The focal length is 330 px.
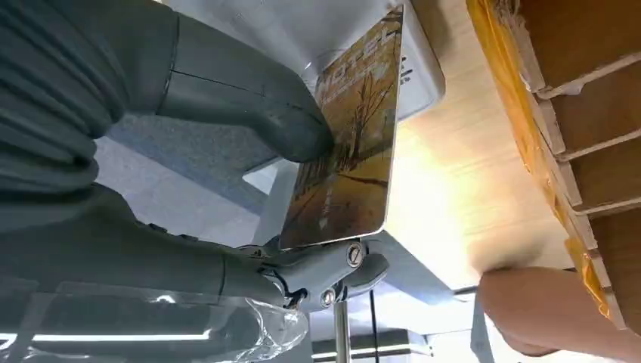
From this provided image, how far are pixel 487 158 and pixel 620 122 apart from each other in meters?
0.160

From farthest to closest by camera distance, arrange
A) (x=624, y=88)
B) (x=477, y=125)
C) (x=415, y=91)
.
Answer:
(x=477, y=125)
(x=415, y=91)
(x=624, y=88)

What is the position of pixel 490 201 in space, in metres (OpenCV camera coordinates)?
(0.165, 0.017, 0.319)

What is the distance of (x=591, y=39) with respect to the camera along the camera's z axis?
100 mm

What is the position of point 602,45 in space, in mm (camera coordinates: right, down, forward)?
(85, -42, 97)

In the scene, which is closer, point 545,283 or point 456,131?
point 456,131

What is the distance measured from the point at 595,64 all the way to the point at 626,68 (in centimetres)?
2.9

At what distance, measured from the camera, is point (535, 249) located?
42.3 centimetres

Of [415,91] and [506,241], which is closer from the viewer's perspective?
[415,91]

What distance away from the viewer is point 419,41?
146mm

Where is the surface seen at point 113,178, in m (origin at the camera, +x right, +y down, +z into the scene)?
(-0.982, -0.024, 1.531)

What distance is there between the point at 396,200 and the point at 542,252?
268mm

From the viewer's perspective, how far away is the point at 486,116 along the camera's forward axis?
0.731 ft

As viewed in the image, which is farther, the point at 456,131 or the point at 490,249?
the point at 490,249

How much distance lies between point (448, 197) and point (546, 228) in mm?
158

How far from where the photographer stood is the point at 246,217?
194.2cm

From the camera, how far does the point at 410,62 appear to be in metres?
0.153

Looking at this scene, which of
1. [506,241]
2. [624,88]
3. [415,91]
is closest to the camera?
[624,88]

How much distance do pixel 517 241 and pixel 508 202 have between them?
0.111m

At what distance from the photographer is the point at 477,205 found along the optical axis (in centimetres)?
32.4

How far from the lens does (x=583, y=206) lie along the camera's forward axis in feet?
0.403

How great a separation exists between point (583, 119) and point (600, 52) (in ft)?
0.082

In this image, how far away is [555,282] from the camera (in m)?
0.415
